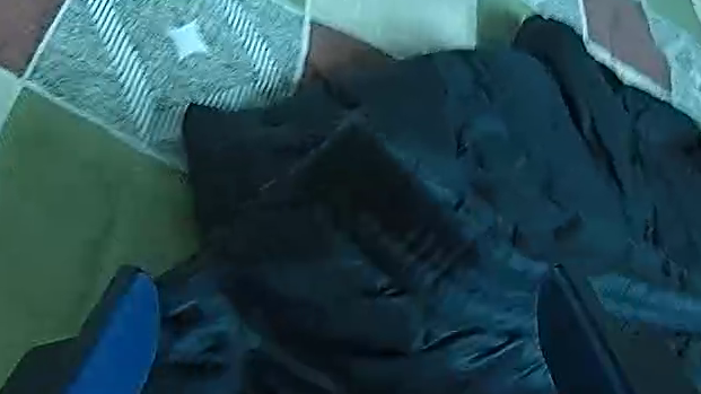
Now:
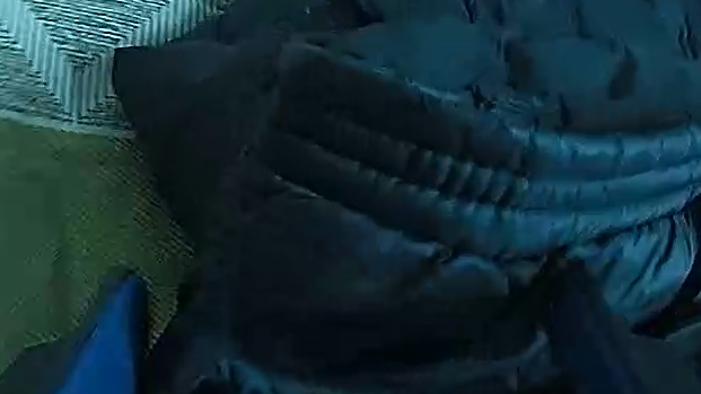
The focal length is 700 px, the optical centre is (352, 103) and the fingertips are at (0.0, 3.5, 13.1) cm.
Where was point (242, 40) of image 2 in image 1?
[282, 126]
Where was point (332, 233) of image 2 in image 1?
[318, 245]
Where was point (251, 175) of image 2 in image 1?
[276, 197]
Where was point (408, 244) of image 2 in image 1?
[369, 272]
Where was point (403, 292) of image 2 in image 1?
[352, 301]
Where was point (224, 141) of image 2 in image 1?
[251, 185]
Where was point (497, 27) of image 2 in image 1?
[476, 169]
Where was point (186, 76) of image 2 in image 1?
[237, 134]
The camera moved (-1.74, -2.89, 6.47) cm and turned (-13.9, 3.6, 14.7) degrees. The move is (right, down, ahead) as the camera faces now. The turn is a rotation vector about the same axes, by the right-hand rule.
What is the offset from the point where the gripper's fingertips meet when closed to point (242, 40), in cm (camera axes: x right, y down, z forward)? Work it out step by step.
Same point in image 1: (282, 126)
Lens distortion: small
Without the rotation = (282, 126) rotated by (13.9, -3.6, -14.7) degrees = (222, -21)
Shift in y = -21 - 40 = -61 px
Pixels from centre = -21 - 103 = -124 px
Depth = (focal length × move down - pixels from centre × move ahead) / shift = (700 × (-2.89) - (-124) × 6.47) / (-61) = (-2023 - (-802.28)) / (-61) = -1220.72 / (-61) = 20.0 cm
Right of the camera = (x - centre x) × depth / focal length = (242 - 352) × 20.0 / 700 = -3.1 cm
Down from the camera = (y - centre y) × depth / focal length = (40 - 103) × 20.0 / 700 = -1.8 cm
From the fingertips = (right, down, depth) - fingertips = (-3.1, -1.8, 20.0) - (0.0, 3.5, 13.1) = (-3.1, -5.3, 6.9) cm
Between the fingers? no
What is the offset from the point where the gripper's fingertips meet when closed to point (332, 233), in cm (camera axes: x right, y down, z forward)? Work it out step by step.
Same point in image 1: (318, 245)
Lens distortion: small
Without the rotation = (318, 245) rotated by (13.9, -3.6, -14.7) degrees = (290, 85)
Shift in y = 85 - 233 = -148 px
Pixels from centre = 85 - 103 = -18 px
Depth = (focal length × move down - pixels from centre × move ahead) / shift = (700 × (-2.89) - (-18) × 6.47) / (-148) = (-2023 - (-116.46)) / (-148) = -1906.54 / (-148) = 12.9 cm
Right of the camera = (x - centre x) × depth / focal length = (332 - 352) × 12.9 / 700 = -0.4 cm
Down from the camera = (y - centre y) × depth / focal length = (233 - 103) × 12.9 / 700 = 2.4 cm
From the fingertips = (right, down, depth) - fingertips = (-0.4, 2.4, 12.9) - (0.0, 3.5, 13.1) = (-0.4, -1.1, -0.2) cm
Between the fingers? maybe
